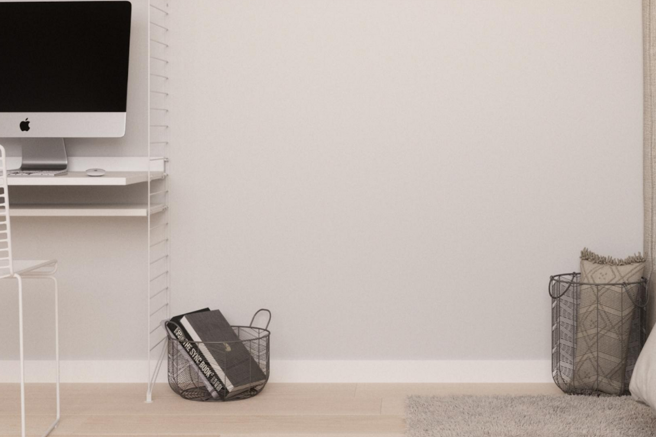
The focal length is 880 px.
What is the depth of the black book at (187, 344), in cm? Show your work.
Edges: (197, 310), (212, 398)
True span ≈ 28.4 cm
Apparent span = √((212 − 197)² + (398 − 310)²) = 89 px
Distance = focal length × true span / apparent span = 880 × 28.4 / 89 = 280.8 cm
